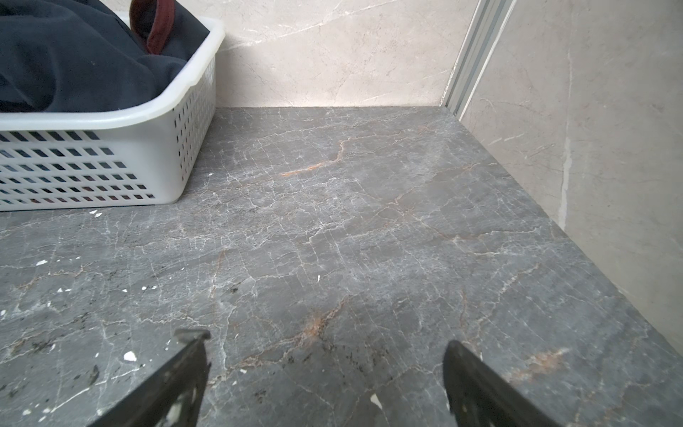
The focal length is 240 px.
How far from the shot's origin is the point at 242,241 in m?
0.22

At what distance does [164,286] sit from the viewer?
18.9cm

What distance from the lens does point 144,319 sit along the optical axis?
172 millimetres

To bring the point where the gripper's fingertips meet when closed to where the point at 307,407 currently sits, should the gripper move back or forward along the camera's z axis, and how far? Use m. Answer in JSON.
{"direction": "forward", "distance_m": 0.050}

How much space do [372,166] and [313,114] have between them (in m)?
0.15

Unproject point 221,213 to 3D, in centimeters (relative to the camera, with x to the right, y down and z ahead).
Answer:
(-10.7, 0.0, 24.2)

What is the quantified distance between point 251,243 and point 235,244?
0.01m

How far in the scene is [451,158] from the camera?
329 mm

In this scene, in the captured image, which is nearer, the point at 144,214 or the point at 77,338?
the point at 77,338

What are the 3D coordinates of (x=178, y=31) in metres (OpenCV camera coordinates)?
(-0.173, -0.199, 0.278)

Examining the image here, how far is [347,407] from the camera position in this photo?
14.5 cm

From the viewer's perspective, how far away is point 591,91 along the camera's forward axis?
0.26 meters

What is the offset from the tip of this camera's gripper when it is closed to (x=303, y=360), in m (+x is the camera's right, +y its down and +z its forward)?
(-0.015, 0.042, 0.066)

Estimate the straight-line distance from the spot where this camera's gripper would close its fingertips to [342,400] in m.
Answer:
0.08

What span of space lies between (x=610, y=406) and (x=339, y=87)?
43.7cm

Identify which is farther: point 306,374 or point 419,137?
point 419,137

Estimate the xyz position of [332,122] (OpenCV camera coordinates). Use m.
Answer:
(0.008, -0.134, 0.374)

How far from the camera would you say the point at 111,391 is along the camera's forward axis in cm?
14.4

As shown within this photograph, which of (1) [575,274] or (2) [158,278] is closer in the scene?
(2) [158,278]

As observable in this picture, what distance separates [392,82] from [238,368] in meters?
0.43

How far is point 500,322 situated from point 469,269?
0.04 meters

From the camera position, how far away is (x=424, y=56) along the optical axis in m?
0.39

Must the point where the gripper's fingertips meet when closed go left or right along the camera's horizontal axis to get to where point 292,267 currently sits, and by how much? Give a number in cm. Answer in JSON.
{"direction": "left", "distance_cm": 2.9}

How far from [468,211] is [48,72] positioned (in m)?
0.36

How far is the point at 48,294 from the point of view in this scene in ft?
0.59

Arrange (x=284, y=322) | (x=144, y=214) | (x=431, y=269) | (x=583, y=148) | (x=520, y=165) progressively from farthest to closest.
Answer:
1. (x=520, y=165)
2. (x=583, y=148)
3. (x=144, y=214)
4. (x=431, y=269)
5. (x=284, y=322)

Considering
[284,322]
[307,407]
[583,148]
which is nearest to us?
[307,407]
